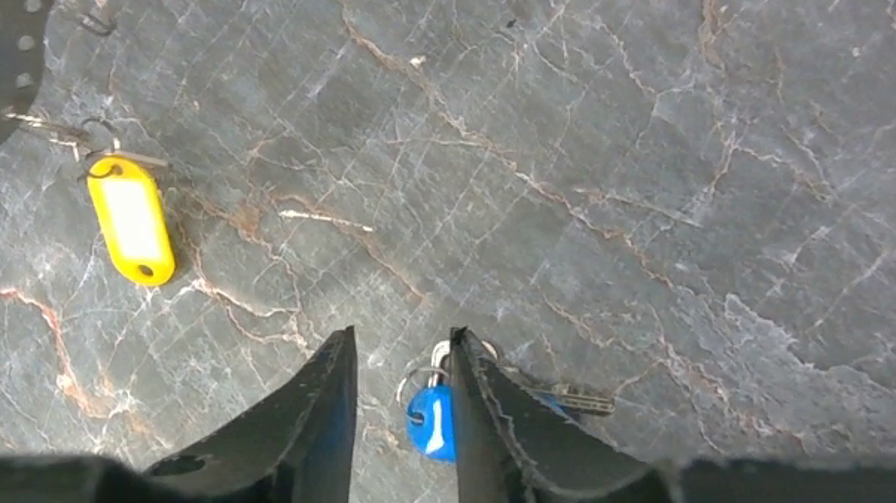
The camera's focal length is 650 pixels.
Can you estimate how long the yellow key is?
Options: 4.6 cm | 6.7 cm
4.6 cm
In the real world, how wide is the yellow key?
2.2 cm
